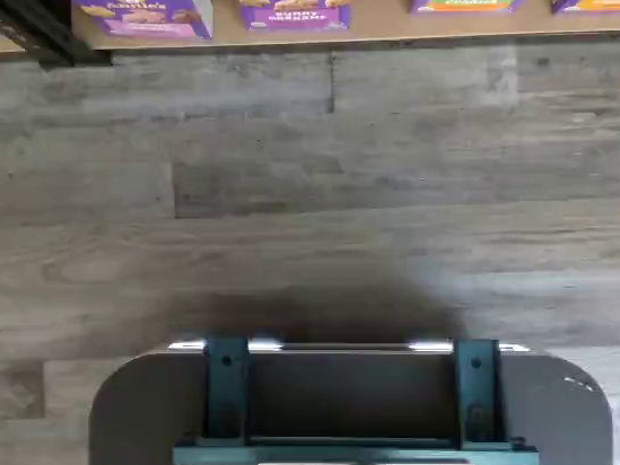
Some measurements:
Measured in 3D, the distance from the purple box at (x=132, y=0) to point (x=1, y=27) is 18.6 cm.
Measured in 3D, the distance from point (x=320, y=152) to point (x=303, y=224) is 10.6 cm.
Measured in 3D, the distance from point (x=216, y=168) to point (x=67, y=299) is 29.0 cm.
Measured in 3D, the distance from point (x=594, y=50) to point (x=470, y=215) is 29.6 cm.
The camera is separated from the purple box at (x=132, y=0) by 77.1 cm.
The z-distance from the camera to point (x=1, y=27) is 83.2 cm.
